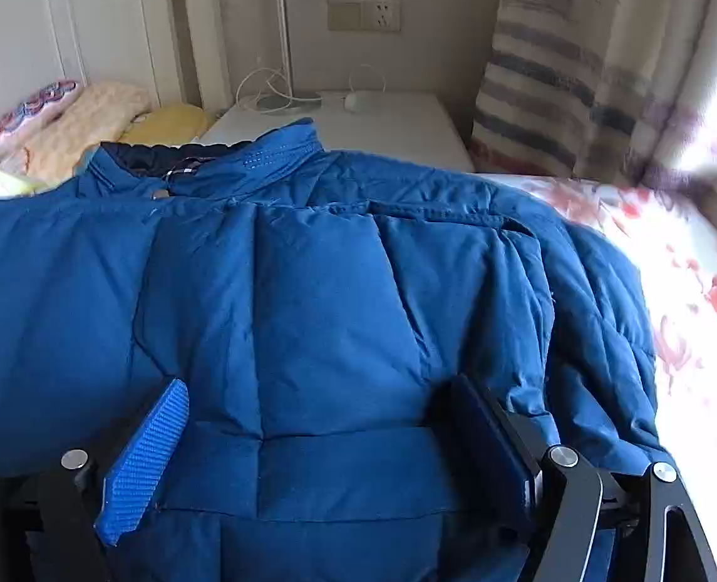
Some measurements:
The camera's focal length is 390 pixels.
camera depth of the spot at pixel (493,272)	12.0 cm.
lens-to-spot at pixel (326,337) distance	10.8 cm.
the spot at pixel (430,324) camera range	11.4 cm.
